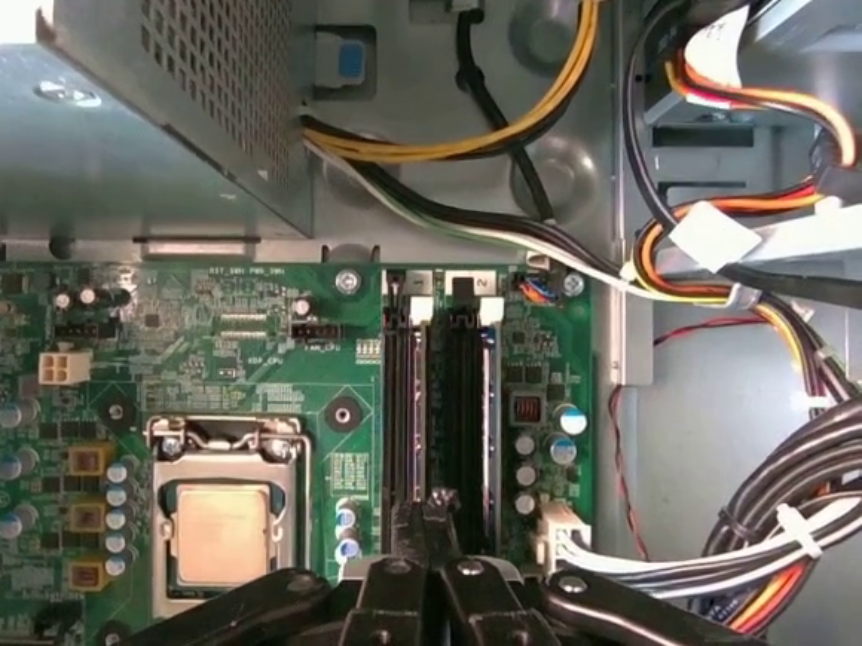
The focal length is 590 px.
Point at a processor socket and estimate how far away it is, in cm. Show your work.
Pixel: (220, 529)
Edges: (152, 517), (311, 511)
Size in pixels = √((311 − 152)² + (517 − 511)²) = 159 px
True size ≈ 5.0 cm
Depth = focal length × true size ÷ size in pixels = 590 × 5.0 ÷ 159 = 18.6 cm
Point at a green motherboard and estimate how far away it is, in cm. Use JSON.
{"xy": [254, 306], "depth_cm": 19.3}
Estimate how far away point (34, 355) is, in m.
0.195
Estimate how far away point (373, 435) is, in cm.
18.8
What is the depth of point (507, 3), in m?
0.202
